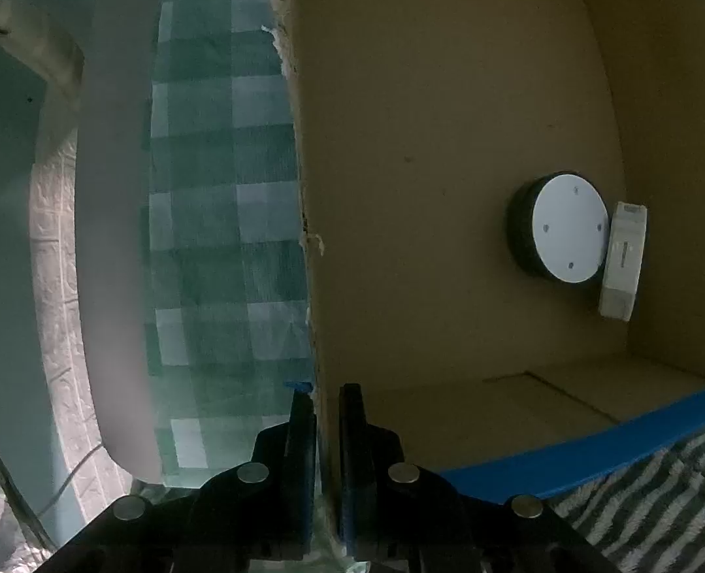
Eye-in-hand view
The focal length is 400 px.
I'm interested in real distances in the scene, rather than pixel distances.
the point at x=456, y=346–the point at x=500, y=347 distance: 2.6 cm.
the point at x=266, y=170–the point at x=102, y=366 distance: 13.4 cm.
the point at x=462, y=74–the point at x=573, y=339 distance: 15.9 cm.
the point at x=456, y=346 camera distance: 19.9 cm.
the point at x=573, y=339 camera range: 20.7 cm.
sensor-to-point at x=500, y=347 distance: 20.1 cm.
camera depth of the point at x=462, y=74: 18.8 cm.
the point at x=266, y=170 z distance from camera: 18.0 cm.
